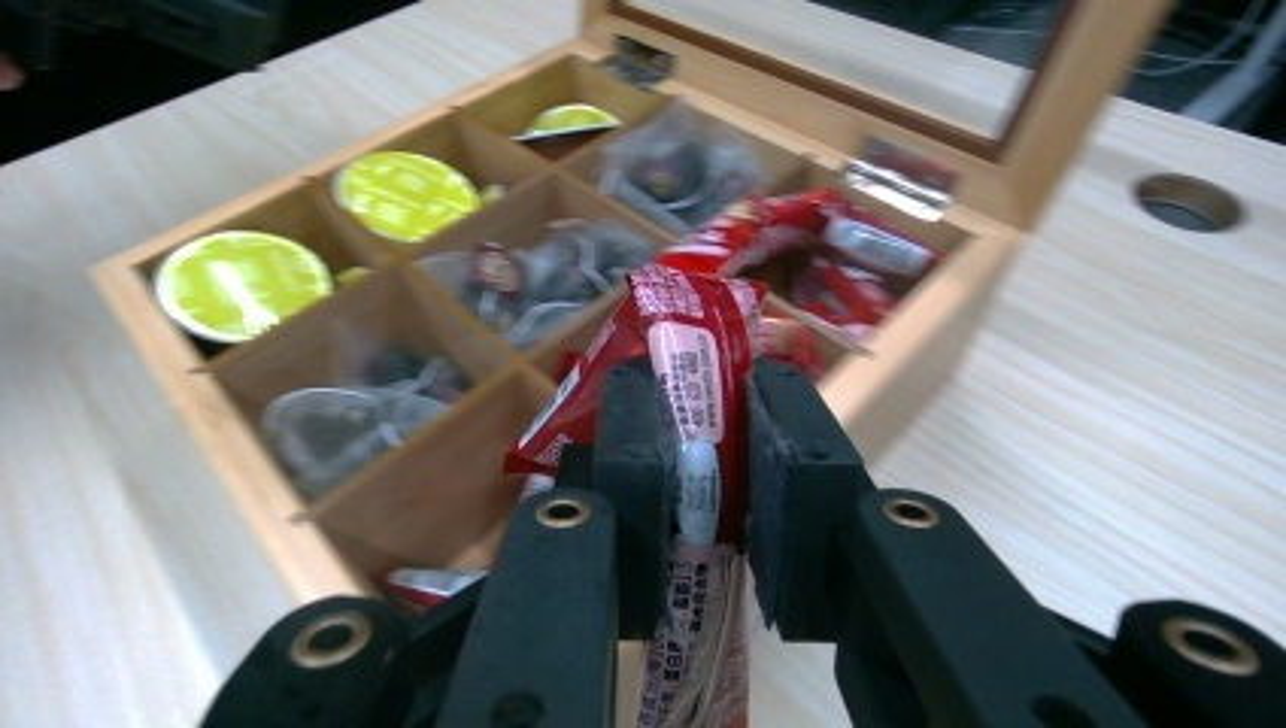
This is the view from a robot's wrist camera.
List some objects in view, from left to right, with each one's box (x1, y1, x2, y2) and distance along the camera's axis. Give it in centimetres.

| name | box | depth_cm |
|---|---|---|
| wooden compartment box | [94, 0, 1162, 601] | 19.2 |
| clear plastic bag | [261, 328, 470, 500] | 21.1 |
| clear plastic bag | [419, 221, 655, 349] | 23.1 |
| clear plastic bag | [601, 103, 767, 237] | 26.2 |

